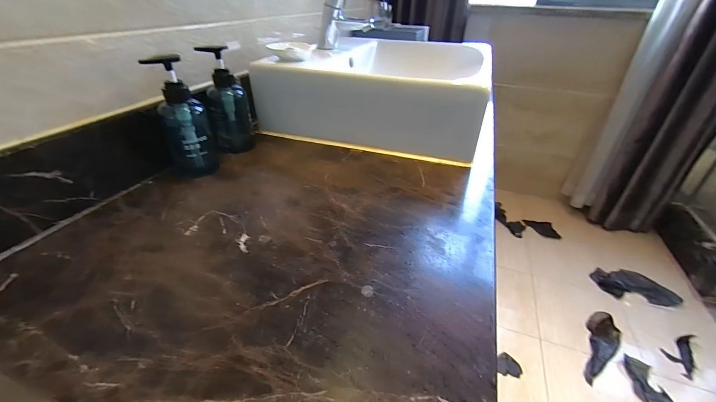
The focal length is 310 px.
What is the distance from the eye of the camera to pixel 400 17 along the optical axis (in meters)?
1.23

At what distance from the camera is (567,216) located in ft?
4.46

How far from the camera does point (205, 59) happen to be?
0.52 meters

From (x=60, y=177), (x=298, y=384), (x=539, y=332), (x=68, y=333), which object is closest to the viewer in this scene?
(x=298, y=384)

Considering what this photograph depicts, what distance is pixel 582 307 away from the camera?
101.7cm

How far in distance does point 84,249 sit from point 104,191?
0.10m

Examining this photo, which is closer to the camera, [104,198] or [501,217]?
[104,198]

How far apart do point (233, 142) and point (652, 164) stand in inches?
55.19

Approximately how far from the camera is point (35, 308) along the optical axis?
0.27m

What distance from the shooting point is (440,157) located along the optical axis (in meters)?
0.52

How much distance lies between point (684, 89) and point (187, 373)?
147.3cm

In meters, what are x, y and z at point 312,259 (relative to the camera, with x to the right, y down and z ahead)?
(-0.049, 0.063, 0.334)

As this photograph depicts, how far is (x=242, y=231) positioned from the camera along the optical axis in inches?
14.51

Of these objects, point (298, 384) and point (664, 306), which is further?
point (664, 306)

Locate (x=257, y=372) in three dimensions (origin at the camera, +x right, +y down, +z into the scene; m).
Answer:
(-0.076, 0.129, 0.235)

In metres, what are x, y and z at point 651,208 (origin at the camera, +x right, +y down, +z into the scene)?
(1.135, 0.029, 1.202)

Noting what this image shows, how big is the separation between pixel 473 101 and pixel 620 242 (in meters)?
1.28

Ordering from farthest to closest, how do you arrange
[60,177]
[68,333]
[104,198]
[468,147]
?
[468,147]
[104,198]
[60,177]
[68,333]

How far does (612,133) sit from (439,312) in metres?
1.31

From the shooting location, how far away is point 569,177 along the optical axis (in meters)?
1.38

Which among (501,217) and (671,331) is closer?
(671,331)

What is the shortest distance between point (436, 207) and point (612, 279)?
1.08 m

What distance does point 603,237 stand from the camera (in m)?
1.29
